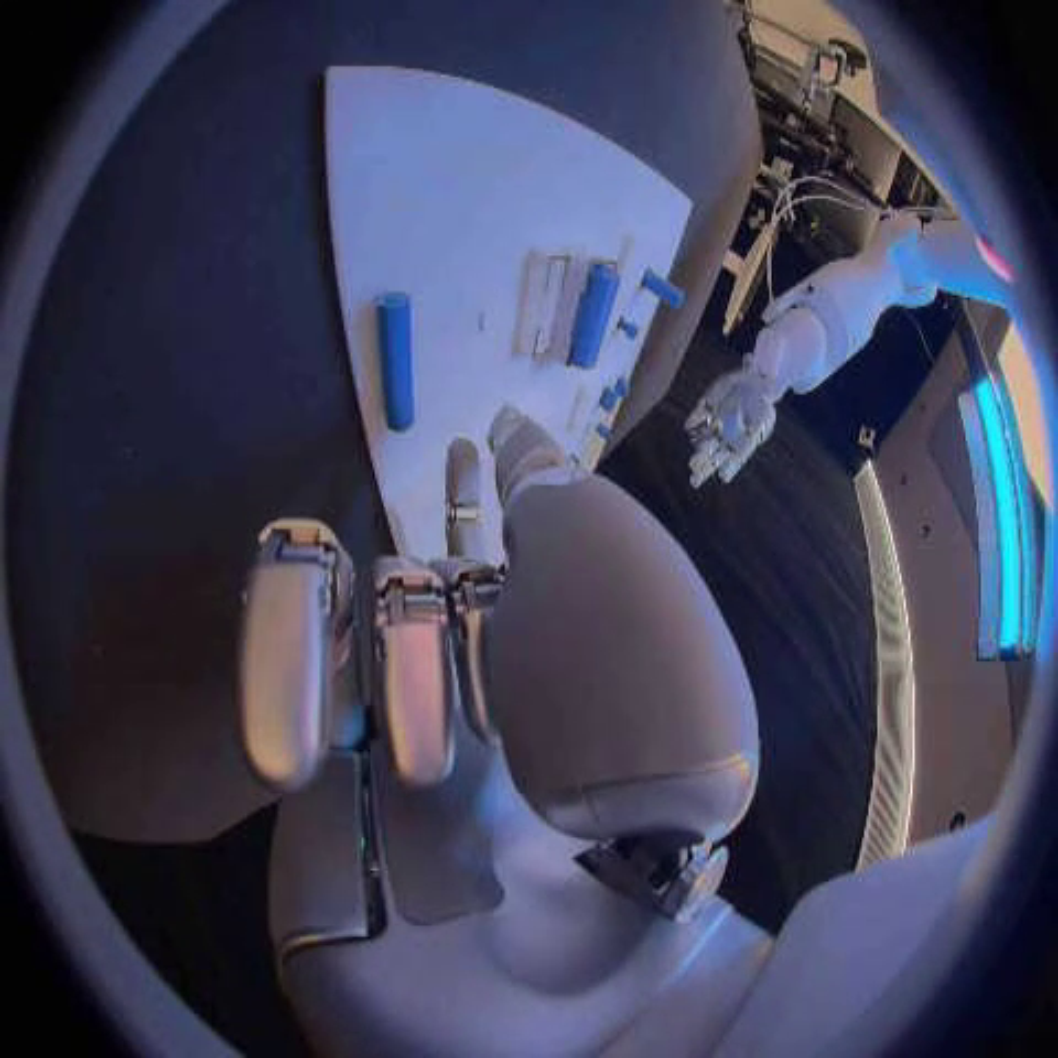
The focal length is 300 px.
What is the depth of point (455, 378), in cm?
16.5
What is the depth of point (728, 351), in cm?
148.3
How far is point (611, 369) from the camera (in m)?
0.33
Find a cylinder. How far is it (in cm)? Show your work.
Location: (397, 360)
Edges: (393, 294), (399, 430)
Apparent span = sqrt((399 - 393)**2 + (430 - 294)**2) = 136 px
Physical span ~ 5.3 cm
Depth = focal length * physical span / apparent span = 300 * 5.3 / 136 = 11.7 cm
